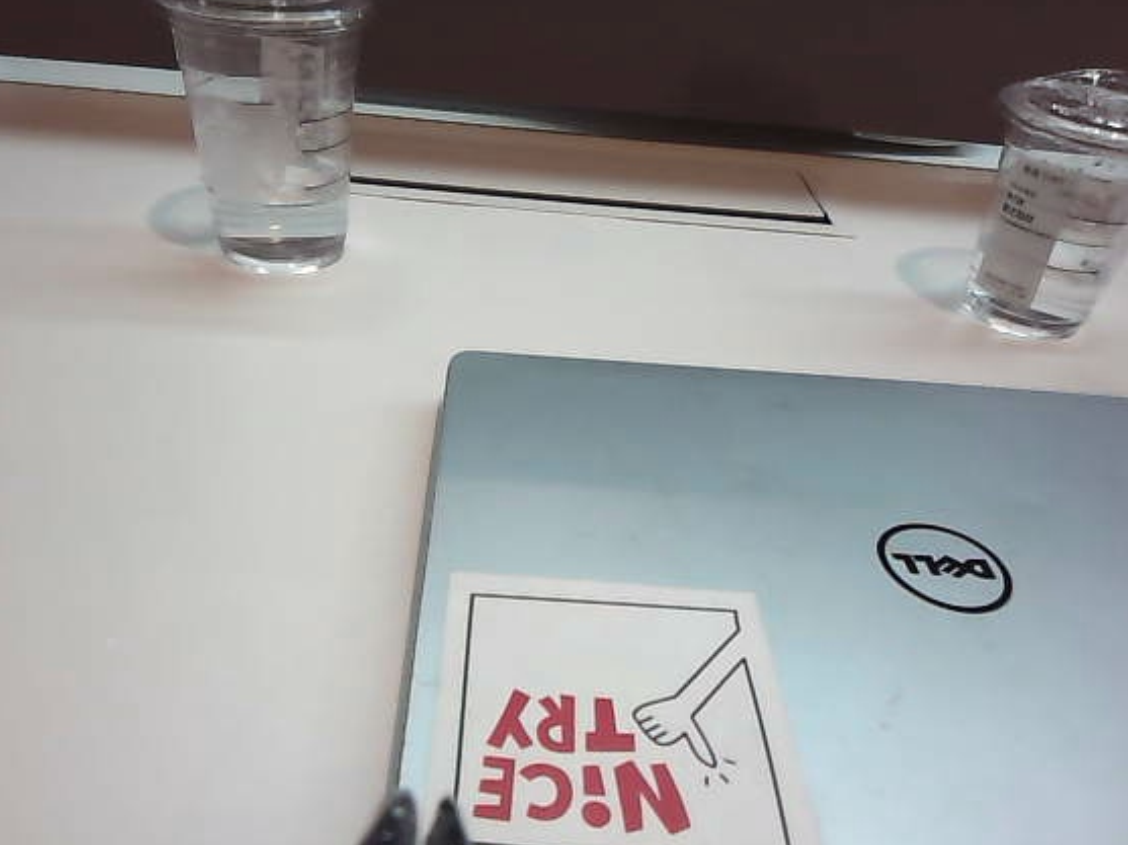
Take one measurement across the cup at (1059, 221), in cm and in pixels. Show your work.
True size ≈ 13.4 cm
Edge pixels: (1040, 334), (1085, 69)
Size in pixels = √((1085 − 1040)² + (334 − 69)²) = 269 px
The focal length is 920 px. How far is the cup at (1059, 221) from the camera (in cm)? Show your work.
Distance from the camera = focal length × true size ÷ size in pixels = 920 × 13.4 ÷ 269 = 45.8 cm
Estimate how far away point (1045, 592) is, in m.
0.285
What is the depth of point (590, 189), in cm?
59.5
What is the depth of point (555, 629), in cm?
25.6
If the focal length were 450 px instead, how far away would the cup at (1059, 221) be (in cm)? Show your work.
Distance from the camera = focal length × true size ÷ size in pixels = 450 × 13.4 ÷ 269 = 22.4 cm
